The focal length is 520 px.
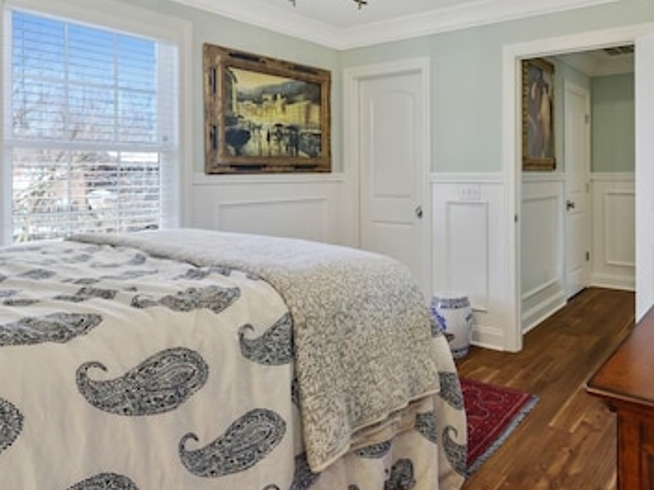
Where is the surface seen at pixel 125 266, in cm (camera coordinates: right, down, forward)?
(-62, 6, 183)

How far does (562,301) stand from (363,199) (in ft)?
6.54

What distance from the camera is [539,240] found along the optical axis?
13.2ft

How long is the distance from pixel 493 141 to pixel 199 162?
1.89 m

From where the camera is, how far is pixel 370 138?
4.09 meters

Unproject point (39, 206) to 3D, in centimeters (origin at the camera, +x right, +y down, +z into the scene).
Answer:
(-137, -21, 288)

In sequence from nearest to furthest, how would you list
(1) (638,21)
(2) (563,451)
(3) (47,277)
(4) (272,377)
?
(4) (272,377)
(3) (47,277)
(2) (563,451)
(1) (638,21)

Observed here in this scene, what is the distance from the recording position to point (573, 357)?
10.6 ft

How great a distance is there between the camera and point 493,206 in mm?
3390

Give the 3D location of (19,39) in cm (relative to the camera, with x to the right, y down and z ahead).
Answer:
(-143, -100, 272)

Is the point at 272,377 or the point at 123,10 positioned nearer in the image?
the point at 272,377

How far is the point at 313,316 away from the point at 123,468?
53cm

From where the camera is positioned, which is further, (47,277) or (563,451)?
(563,451)

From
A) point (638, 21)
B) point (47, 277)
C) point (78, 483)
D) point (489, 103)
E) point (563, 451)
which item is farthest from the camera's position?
point (489, 103)

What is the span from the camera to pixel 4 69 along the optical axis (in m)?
2.67

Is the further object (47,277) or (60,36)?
(60,36)

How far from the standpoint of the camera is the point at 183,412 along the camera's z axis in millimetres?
1279

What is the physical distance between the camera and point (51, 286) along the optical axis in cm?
156

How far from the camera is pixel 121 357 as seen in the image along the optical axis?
48.0 inches

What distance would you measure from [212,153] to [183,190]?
0.31m

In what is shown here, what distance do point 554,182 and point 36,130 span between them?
366 centimetres

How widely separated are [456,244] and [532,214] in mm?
787

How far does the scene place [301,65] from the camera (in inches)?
151
